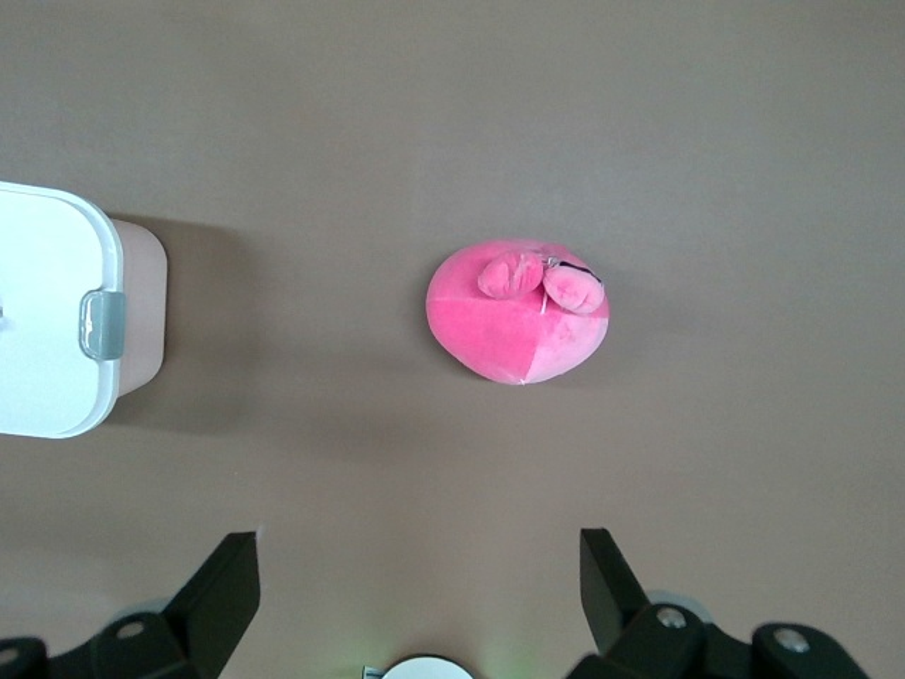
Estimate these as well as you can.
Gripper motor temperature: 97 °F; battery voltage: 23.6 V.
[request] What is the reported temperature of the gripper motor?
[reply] 97 °F.
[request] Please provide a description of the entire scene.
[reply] A rounded pink plush object rests on a plain grey-brown surface, near the middle of the view. A white container with a pale lid and a blue-grey latch is partly visible at the left edge. Two black gripper fingers extend into the view from the bottom, with part of a white rounded object between them.
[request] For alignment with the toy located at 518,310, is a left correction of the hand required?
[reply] No
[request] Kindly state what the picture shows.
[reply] The picture shows a pink plush item and a partly visible lidded container on a plain surface, viewed from above a robotic gripper with black fingers.
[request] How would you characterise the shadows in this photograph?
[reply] Soft and diffuse.
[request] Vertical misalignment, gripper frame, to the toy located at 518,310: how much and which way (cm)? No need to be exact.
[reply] About 5 cm up.
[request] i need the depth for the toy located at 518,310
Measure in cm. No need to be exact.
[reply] Approximately 49 cm.
